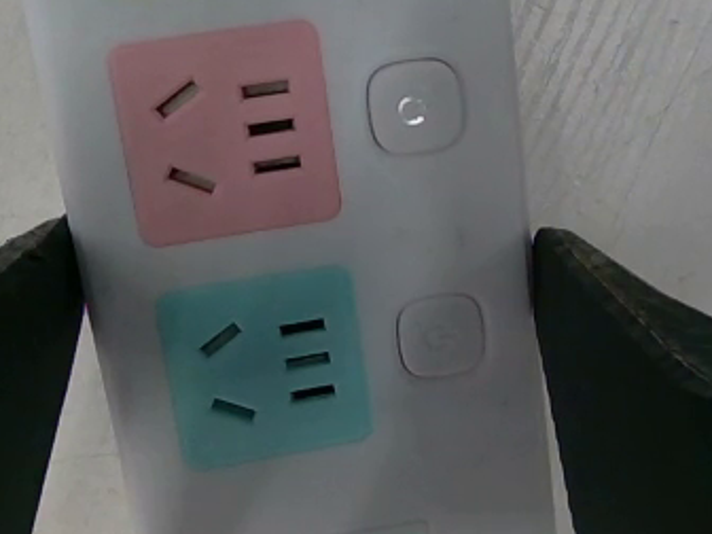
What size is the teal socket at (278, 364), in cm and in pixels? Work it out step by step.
True size ≈ 3.3 cm
Opposite edges: (171, 384), (361, 350)
Size in the image = √((361 - 171)² + (384 - 350)²) = 193 px
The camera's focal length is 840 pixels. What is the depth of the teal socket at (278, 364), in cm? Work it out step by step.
Distance from the camera = focal length × true size / size in the image = 840 × 3.3 / 193 = 14.4 cm
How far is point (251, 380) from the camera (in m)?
0.143
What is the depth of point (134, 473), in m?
0.146
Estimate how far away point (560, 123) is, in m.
0.169
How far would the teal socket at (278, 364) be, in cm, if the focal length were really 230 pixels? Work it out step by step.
Distance from the camera = focal length × true size / size in the image = 230 × 3.3 / 193 = 3.9 cm
